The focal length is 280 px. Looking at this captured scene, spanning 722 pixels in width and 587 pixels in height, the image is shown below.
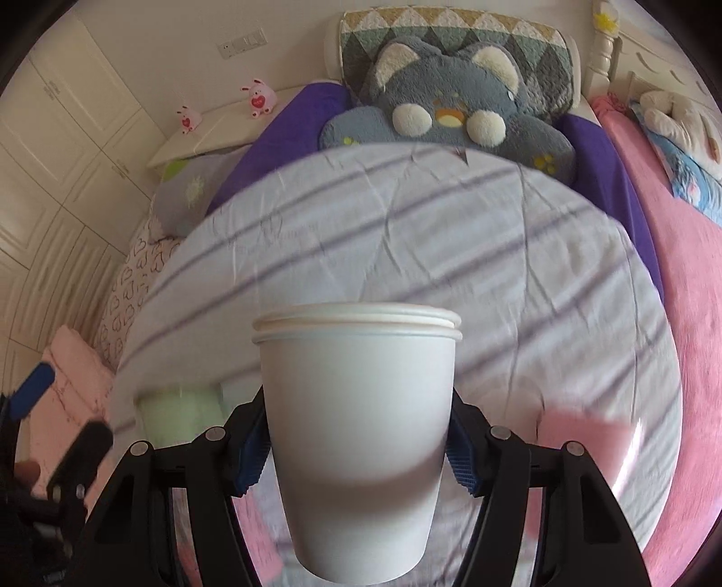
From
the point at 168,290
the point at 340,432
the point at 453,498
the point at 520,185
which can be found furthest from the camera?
the point at 168,290

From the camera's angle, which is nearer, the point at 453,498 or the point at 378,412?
the point at 378,412

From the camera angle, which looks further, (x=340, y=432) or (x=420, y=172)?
(x=420, y=172)

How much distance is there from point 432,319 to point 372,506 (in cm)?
5.5

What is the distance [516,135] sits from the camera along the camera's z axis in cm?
46.5

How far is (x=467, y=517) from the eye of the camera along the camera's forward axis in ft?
0.40

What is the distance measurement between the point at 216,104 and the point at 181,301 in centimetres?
142.2

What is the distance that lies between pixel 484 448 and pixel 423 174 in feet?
0.72

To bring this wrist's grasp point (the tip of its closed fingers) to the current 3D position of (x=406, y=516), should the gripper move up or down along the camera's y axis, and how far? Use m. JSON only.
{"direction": "down", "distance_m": 0.026}

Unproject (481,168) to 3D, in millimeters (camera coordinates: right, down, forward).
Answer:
(114, -129, 211)

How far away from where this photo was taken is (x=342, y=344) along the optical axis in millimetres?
65

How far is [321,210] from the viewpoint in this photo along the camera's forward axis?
0.23 metres

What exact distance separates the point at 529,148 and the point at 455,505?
2.186 feet

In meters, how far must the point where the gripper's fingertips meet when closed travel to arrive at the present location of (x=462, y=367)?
0.07

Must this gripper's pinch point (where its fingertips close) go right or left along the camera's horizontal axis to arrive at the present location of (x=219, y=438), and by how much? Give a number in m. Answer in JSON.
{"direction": "left", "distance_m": 0.041}

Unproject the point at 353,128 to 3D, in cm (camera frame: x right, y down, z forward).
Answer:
(-0.7, -44.1, 57.4)

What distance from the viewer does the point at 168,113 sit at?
1.07 m

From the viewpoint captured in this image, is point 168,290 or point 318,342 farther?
point 168,290

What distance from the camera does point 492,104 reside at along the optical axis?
454mm

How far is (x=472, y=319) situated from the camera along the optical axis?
0.17 m

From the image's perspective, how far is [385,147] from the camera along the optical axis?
246 mm

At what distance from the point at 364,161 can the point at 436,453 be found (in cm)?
24.8

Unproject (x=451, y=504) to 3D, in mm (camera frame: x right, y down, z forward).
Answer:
(56, 114, 127)

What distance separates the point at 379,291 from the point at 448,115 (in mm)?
578

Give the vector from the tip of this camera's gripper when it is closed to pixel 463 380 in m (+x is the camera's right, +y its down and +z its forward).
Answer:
(0.063, 0.006, 0.025)

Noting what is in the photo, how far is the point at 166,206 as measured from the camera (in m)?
0.86

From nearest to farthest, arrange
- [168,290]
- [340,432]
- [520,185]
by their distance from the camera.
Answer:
1. [340,432]
2. [520,185]
3. [168,290]
